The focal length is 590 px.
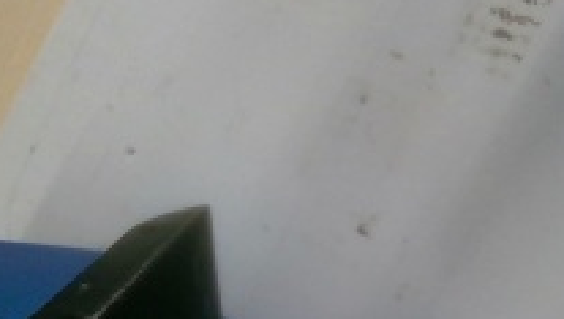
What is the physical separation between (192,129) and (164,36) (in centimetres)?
6.3

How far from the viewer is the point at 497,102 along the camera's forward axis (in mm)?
321

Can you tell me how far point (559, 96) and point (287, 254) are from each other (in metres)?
0.178

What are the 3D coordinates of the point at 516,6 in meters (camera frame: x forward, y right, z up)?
(0.326, 0.132, 0.087)

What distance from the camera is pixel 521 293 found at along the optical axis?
11.76 inches

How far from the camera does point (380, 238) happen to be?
33.0cm

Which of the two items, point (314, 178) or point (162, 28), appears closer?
point (314, 178)

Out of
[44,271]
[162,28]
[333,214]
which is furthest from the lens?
[162,28]

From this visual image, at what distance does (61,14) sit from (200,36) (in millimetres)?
99

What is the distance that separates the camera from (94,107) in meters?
0.406

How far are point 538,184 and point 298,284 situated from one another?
0.483ft

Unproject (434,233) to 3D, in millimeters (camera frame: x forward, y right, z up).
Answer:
(320, 85, -41)

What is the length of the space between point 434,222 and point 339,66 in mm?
108

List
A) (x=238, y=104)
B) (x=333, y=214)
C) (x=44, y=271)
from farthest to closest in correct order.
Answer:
(x=238, y=104) > (x=333, y=214) > (x=44, y=271)

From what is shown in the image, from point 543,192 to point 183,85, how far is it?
0.225 metres

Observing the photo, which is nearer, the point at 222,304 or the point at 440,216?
the point at 440,216

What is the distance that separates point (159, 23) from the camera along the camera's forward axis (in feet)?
1.314

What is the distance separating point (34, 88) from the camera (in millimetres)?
423

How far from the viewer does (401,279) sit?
322 mm

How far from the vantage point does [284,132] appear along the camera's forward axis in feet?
1.183

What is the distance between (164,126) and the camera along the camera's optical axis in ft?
1.271

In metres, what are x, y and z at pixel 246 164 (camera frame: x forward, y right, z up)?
(0.365, -0.020, -0.004)
